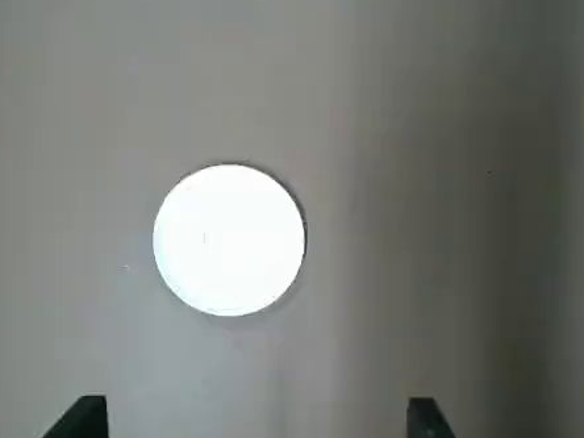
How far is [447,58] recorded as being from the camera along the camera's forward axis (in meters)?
0.653

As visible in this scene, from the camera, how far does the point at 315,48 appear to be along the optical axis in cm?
65.0

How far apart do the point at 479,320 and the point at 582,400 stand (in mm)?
172

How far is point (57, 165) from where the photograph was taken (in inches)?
25.26

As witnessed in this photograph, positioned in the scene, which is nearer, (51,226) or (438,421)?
(438,421)

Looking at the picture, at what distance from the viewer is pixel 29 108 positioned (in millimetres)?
642

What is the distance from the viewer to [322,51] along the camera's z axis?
650 millimetres

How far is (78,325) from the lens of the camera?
63.9 cm

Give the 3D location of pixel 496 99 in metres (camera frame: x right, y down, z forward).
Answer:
(0.259, -0.151, 0.653)

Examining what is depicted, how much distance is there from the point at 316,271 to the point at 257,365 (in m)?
0.141

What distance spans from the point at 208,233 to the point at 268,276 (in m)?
0.093

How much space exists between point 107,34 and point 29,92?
12.2cm

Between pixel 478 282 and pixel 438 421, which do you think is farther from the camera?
pixel 478 282

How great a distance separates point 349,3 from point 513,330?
1.529ft

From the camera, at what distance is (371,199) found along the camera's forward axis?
25.55 inches

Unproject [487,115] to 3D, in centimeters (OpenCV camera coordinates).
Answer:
(24.7, -13.1, 65.3)

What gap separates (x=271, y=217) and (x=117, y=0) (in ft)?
1.095

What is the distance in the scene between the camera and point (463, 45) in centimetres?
65.3

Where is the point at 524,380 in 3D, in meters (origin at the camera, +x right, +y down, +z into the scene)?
(0.299, 0.209, 0.649)

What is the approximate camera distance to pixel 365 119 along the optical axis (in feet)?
2.132

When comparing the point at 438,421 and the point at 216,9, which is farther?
the point at 216,9
